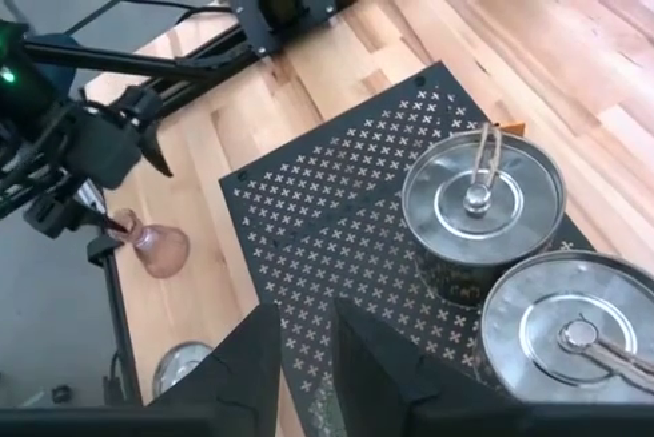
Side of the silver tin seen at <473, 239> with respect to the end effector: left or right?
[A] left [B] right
B
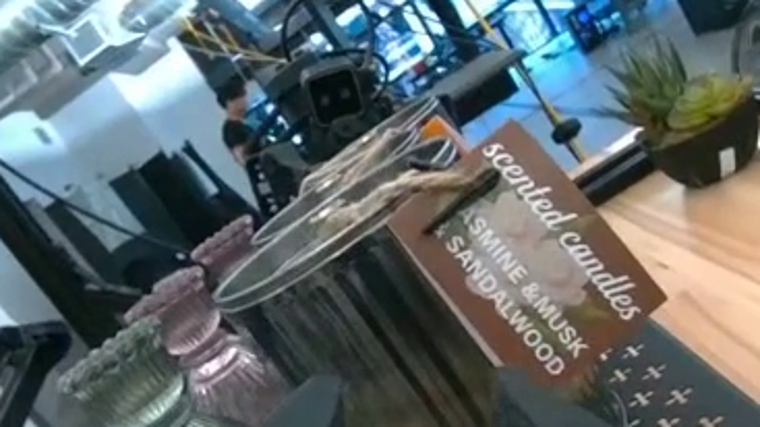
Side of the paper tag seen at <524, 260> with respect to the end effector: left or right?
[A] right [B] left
A
